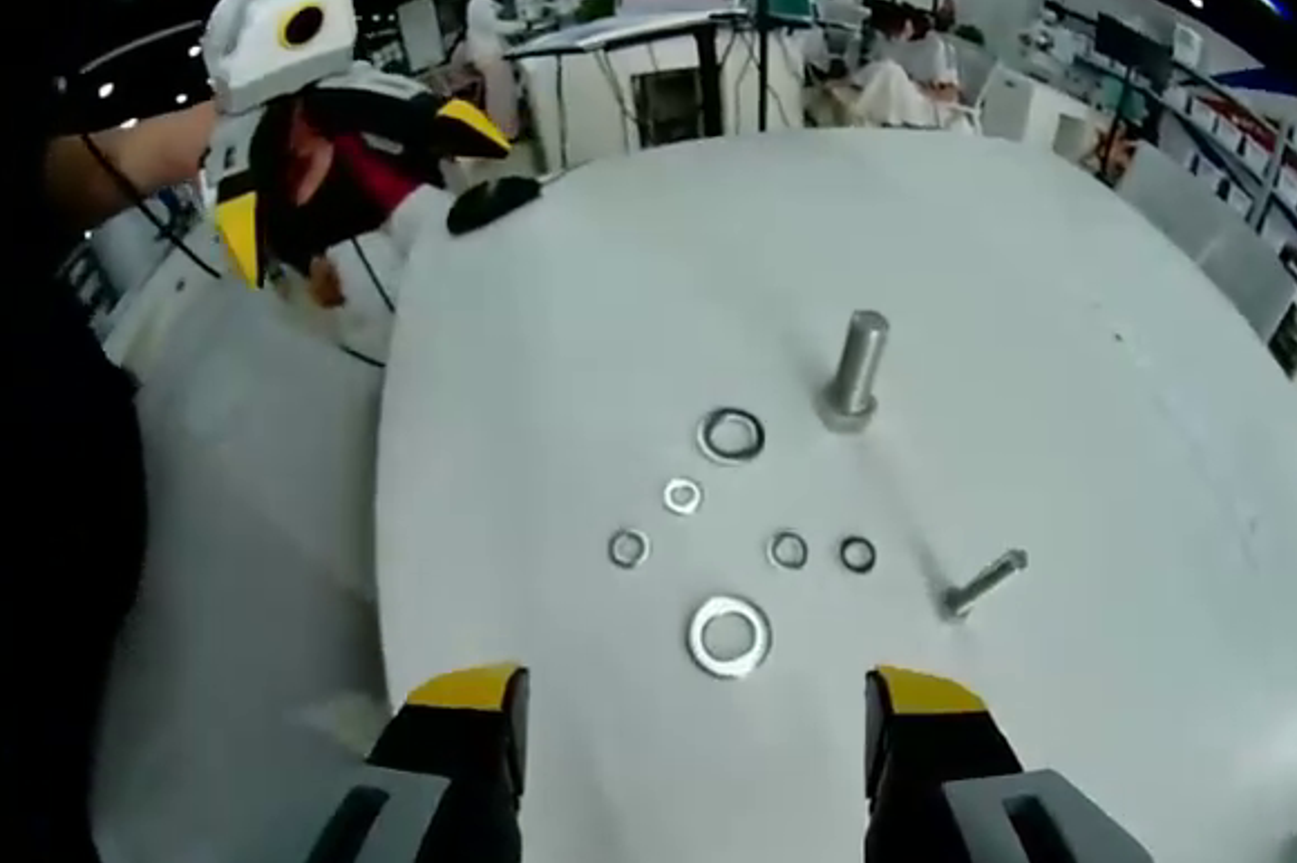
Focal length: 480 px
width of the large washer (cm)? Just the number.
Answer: 3.4
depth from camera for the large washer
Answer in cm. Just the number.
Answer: 18.8
